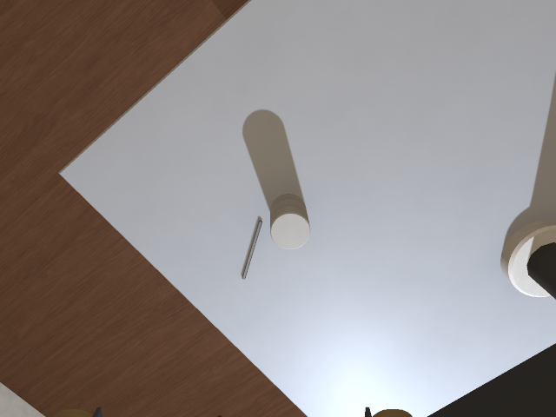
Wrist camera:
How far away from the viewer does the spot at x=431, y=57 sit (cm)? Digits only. 41
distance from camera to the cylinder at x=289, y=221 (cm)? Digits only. 40
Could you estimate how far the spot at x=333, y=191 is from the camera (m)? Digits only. 0.45
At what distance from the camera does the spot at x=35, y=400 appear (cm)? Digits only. 174
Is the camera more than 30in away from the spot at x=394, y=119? no
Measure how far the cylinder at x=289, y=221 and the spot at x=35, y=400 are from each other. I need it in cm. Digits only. 186
